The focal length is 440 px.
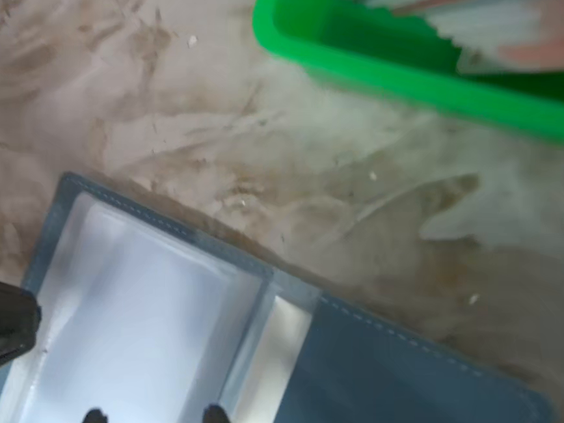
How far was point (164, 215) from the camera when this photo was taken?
0.502 feet

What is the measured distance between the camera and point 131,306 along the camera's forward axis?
141mm

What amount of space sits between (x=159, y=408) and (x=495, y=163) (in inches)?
4.69

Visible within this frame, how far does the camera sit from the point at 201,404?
13.6cm

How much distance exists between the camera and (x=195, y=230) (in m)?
0.150

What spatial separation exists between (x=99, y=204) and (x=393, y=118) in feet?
0.333

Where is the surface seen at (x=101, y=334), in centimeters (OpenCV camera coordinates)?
(-6.2, 4.0, 14.2)

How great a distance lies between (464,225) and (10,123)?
0.170m

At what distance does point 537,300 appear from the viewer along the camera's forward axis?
0.462 feet

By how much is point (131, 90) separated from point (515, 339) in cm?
13.9

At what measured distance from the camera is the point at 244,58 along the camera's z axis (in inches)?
6.08

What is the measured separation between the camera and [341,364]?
0.135 metres

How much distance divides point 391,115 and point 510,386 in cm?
7.3

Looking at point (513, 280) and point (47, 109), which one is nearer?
point (513, 280)

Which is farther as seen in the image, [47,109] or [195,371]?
[47,109]

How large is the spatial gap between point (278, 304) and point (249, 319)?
0.033 feet

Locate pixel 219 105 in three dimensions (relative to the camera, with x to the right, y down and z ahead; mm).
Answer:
(-23, -35, 154)

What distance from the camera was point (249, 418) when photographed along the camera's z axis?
0.459ft

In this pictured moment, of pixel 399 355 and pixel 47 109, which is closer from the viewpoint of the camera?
pixel 399 355

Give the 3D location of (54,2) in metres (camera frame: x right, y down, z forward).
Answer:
(-0.096, -0.084, 0.165)

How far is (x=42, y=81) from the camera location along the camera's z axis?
0.535 ft
